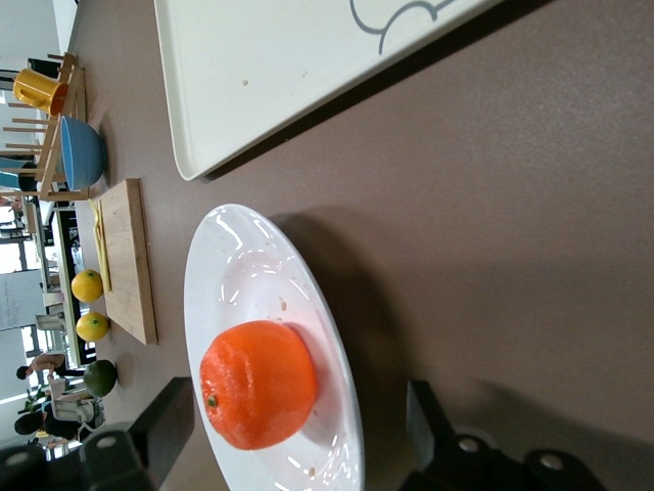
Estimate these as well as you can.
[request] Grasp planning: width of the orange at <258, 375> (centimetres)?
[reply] I'd estimate 6.4 centimetres.
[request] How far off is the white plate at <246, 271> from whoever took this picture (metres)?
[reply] Roughly 0.283 metres from the viewpoint.
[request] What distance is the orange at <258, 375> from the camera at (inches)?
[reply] The camera is 8.3 inches from the orange at <258, 375>.
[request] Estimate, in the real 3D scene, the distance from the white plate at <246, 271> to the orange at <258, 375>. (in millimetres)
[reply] Best guess: 92 millimetres.
